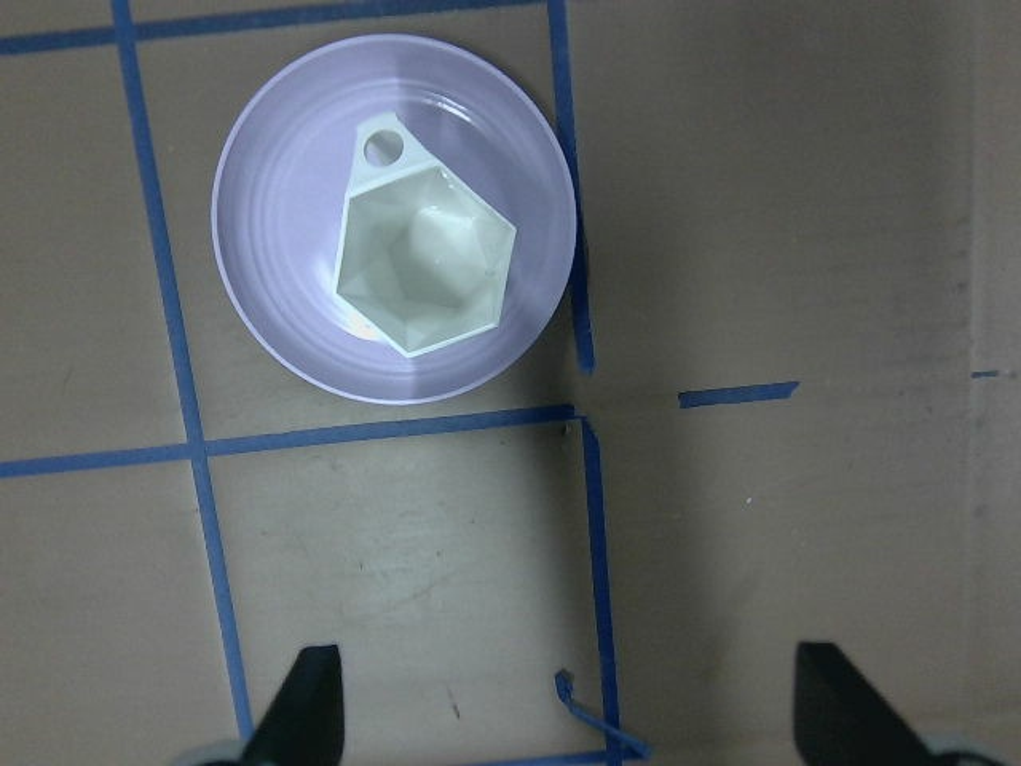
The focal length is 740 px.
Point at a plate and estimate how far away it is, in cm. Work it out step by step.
Position in the image: (284, 160)
Endpoints: (393, 35), (393, 402)
Size in the image = 402 - 35 = 367 px
Real size ≈ 20.0 cm
Depth = focal length · real size / size in the image = 740 · 20.0 / 367 = 40.3 cm
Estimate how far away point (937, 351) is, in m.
0.454
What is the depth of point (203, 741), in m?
0.488
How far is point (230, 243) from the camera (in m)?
0.413
